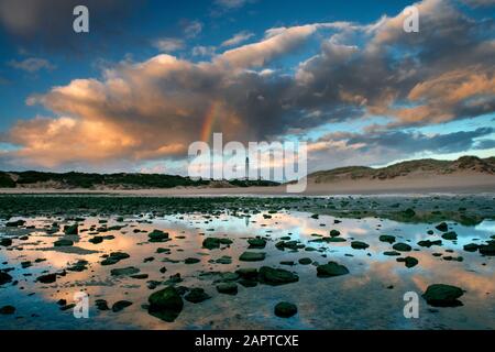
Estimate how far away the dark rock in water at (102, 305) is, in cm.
822.7
